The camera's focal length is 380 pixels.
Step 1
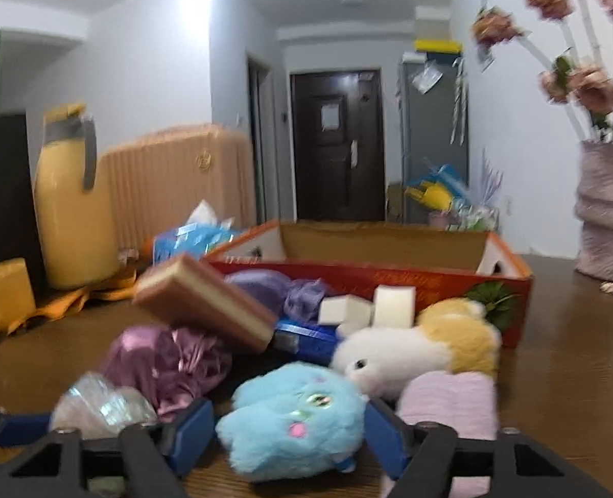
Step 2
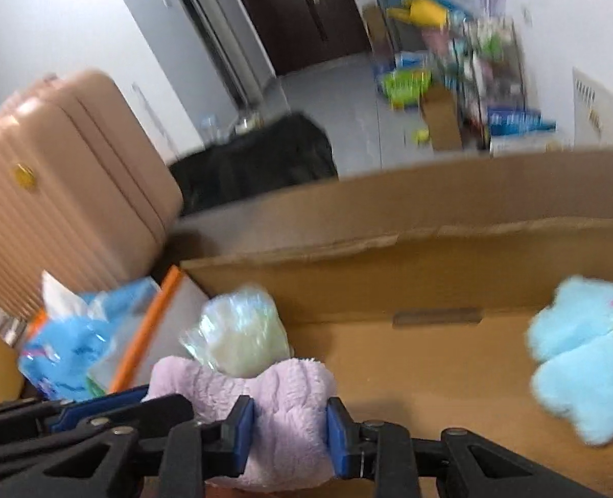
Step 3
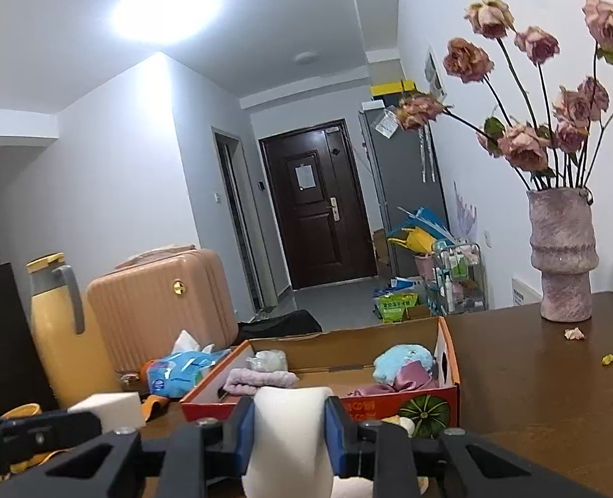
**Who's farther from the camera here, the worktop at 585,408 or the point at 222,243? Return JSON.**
{"result": "point at 222,243"}

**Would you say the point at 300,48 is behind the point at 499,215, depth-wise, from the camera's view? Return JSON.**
{"result": true}

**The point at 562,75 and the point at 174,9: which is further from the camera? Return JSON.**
{"result": "point at 174,9"}

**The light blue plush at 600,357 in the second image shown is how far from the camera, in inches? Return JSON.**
{"result_in": 5.4}

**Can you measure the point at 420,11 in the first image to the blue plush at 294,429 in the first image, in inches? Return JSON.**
{"result_in": 160.9}

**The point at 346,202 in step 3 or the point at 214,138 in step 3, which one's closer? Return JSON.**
{"result": "point at 214,138 in step 3"}

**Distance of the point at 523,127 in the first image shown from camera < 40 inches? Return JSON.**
{"result": false}

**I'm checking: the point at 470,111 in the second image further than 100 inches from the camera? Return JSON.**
{"result": false}

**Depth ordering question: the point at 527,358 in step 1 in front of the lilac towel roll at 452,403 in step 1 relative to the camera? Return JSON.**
{"result": false}

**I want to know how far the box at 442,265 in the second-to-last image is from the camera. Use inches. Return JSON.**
{"result_in": 8.0}

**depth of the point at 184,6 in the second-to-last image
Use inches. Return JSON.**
{"result_in": 102.9}

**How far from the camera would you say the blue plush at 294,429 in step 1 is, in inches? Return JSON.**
{"result_in": 6.7}

